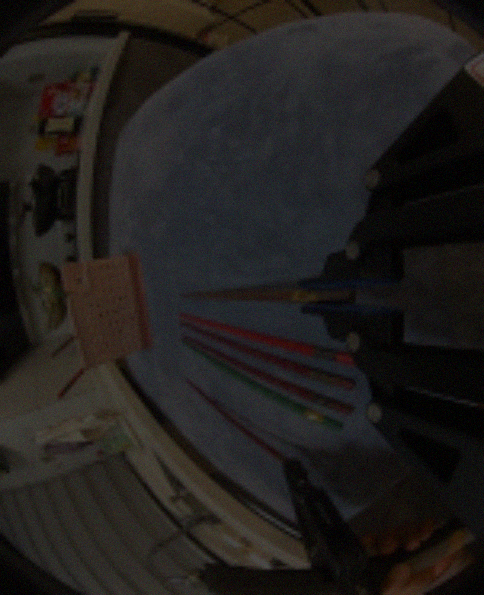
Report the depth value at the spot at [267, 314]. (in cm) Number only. 20.8
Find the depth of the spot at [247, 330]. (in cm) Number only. 22.9
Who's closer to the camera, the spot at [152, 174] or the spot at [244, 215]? spot at [244, 215]
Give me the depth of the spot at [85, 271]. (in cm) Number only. 30.3
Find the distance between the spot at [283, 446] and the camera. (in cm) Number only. 23.0
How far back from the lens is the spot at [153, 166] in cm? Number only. 29.4
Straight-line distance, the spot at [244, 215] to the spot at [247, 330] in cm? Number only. 11.1
